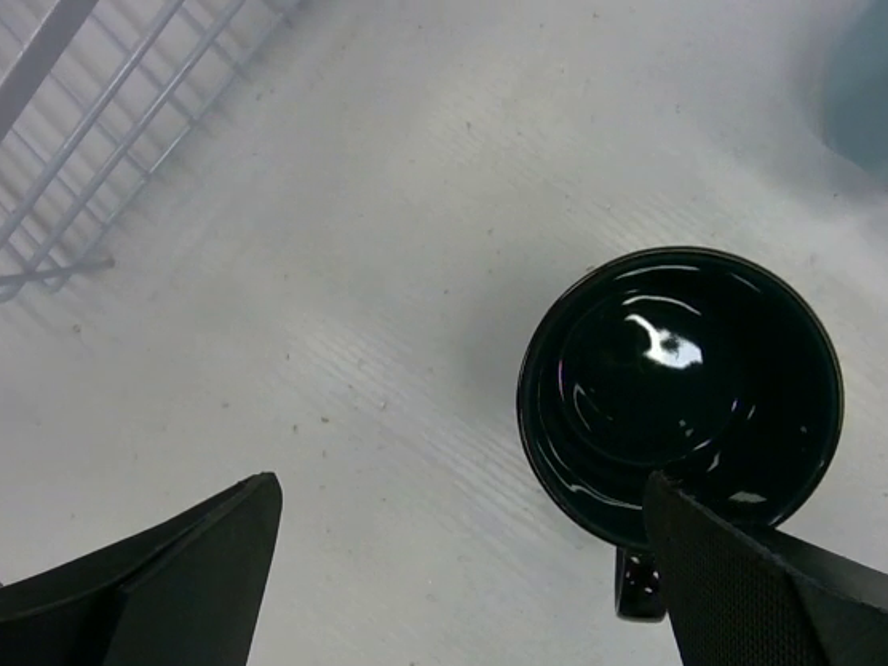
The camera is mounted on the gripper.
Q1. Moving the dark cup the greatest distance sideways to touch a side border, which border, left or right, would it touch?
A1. Left

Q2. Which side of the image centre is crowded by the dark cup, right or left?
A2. Right

